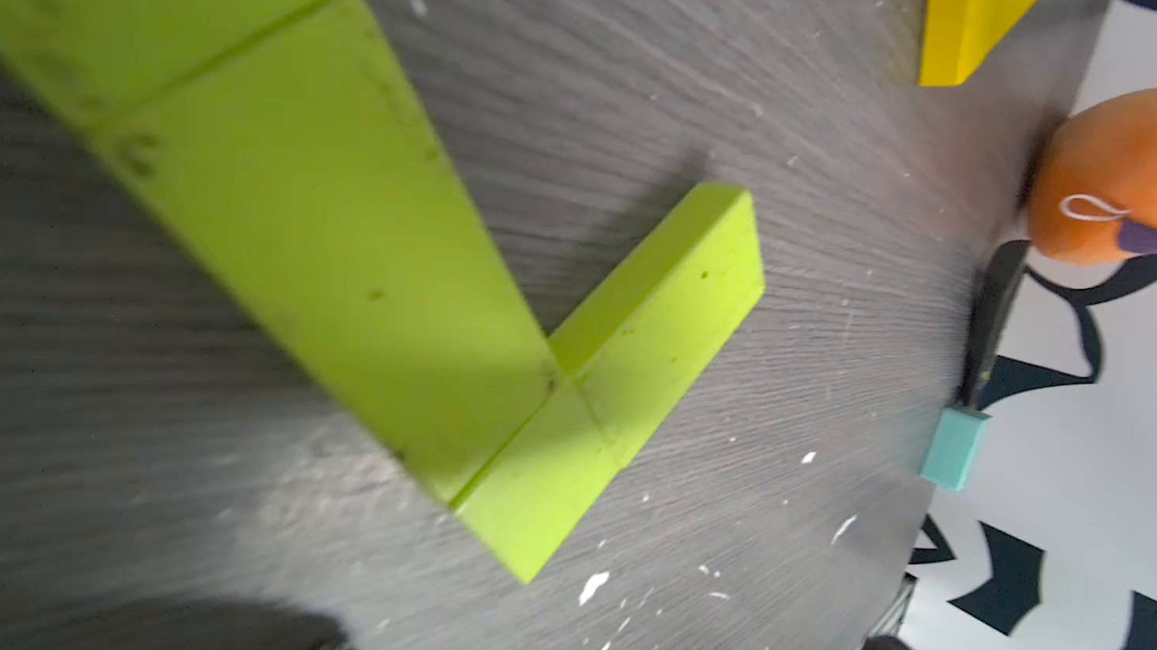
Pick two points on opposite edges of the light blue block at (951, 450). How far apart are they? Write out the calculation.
True size ~ 6.5 cm
Edges: (939, 485), (968, 408)
Apparent size = sqrt((968 - 939)**2 + (485 - 408)**2) = 82 px
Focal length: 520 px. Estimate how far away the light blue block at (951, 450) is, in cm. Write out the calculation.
Depth = focal length * true size / apparent size = 520 * 6.5 / 82 = 41.2 cm
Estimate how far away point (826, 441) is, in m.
0.25
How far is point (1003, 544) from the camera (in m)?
0.55
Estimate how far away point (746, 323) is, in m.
0.16
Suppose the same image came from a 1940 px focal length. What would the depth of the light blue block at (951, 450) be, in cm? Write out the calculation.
Depth = focal length * true size / apparent size = 1940 * 6.5 / 82 = 153.8 cm
